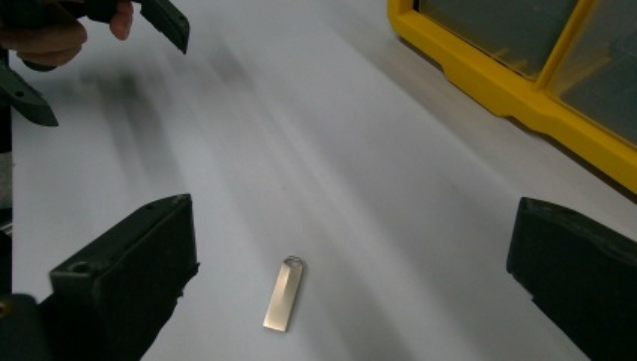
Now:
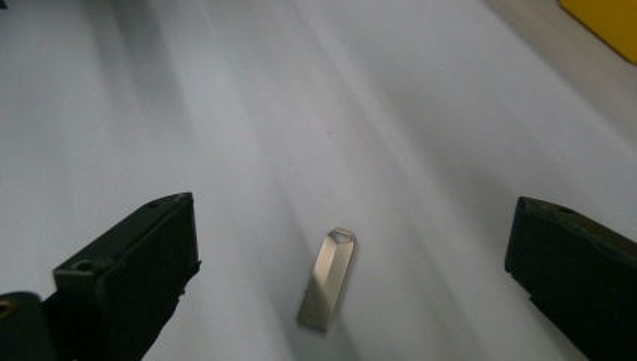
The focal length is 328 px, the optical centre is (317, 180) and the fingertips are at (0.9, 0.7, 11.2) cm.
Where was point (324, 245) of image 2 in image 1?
[281, 269]
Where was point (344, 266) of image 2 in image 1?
[296, 284]
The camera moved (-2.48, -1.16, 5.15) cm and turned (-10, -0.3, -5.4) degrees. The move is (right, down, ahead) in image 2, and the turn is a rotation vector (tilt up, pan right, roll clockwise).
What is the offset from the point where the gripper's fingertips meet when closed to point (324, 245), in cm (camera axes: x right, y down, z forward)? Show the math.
In image 1: (281, 269)
Lens distortion: small
Corrected for the turn = (281, 269) rotated by (10, 0.3, 5.4) degrees = (278, 206)
Disparity in x = 278 - 324 = -46 px
Pixels from centre = 278 - 317 = -39 px
Depth = (focal length * move right - pixels from centre * move ahead) / disparity = (328 * (-2.48) - (-39) * 5.15) / (-46) = (-813.44 - (-200.85)) / (-46) = -612.59 / (-46) = 13.3 cm
Right of the camera = (x - centre x) * depth / focal length = (324 - 317) * 13.3 / 328 = 0.3 cm
Down from the camera = (y - centre y) * depth / focal length = (245 - 180) * 13.3 / 328 = 2.6 cm
From the fingertips = (right, down, depth) - fingertips = (0.3, 2.6, 13.3) - (0.9, 0.7, 11.2) = (-0.6, 1.9, 2.1) cm
Between the fingers? no
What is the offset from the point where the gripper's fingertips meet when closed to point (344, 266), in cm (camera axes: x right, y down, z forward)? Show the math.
In image 1: (296, 284)
Lens distortion: small
Corrected for the turn = (296, 284) rotated by (10, 0.3, 5.4) degrees = (292, 222)
Disparity in x = 292 - 344 = -52 px
Pixels from centre = 292 - 317 = -25 px
Depth = (focal length * move right - pixels from centre * move ahead) / disparity = (328 * (-2.48) - (-25) * 5.15) / (-52) = (-813.44 - (-128.75)) / (-52) = -684.69 / (-52) = 13.2 cm
Right of the camera = (x - centre x) * depth / focal length = (344 - 317) * 13.2 / 328 = 1.1 cm
Down from the camera = (y - centre y) * depth / focal length = (266 - 180) * 13.2 / 328 = 3.5 cm
From the fingertips = (right, down, depth) - fingertips = (1.1, 3.5, 13.2) - (0.9, 0.7, 11.2) = (0.2, 2.8, 2.0) cm
Between the fingers? no
